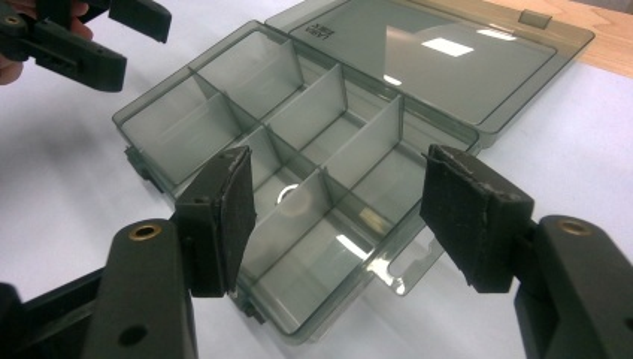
### Camera distance of the spot at (x=38, y=253), in inches? Roughly is fine. Return JSON.
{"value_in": 9}

### What's the spatial distance between the spot at (x=36, y=277) and the spot at (x=512, y=326), in inches? Roughly is fine. Return JSON.
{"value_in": 11}

### which one closer to camera, the spot at (x=512, y=326) or the spot at (x=214, y=145)? Return JSON.
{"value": "spot at (x=512, y=326)"}

### Work out how far the spot at (x=496, y=226) is from the camera's viewpoint. Measure in inches. Roughly is fine. Return JSON.
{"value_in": 3}

### Which is nearer to us in this shot, the spot at (x=208, y=214) or the spot at (x=587, y=57)? Return JSON.
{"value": "spot at (x=208, y=214)"}

